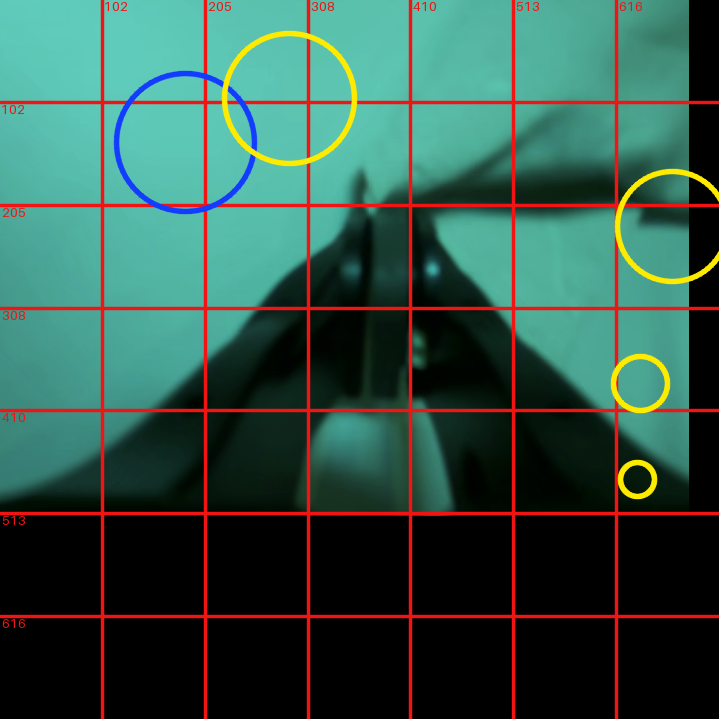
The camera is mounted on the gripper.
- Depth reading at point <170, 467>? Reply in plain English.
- Point <170, 467> is at a depth of 54 millimetres.
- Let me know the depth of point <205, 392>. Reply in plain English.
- In camera coordinates, point <205, 392> has a depth of 66 millimetres.
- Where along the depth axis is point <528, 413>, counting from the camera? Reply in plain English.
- Relative to the camera, point <528, 413> sits at a depth of 60 millimetres.
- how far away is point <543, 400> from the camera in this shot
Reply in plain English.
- The camera is separated from point <543, 400> by 62 millimetres.
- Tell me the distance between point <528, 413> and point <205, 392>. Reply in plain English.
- The Euclidean distance from point <528, 413> to point <205, 392> measures 45 millimetres.
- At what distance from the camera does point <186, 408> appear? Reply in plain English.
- From where the picture was taken, point <186, 408> is about 63 millimetres away.
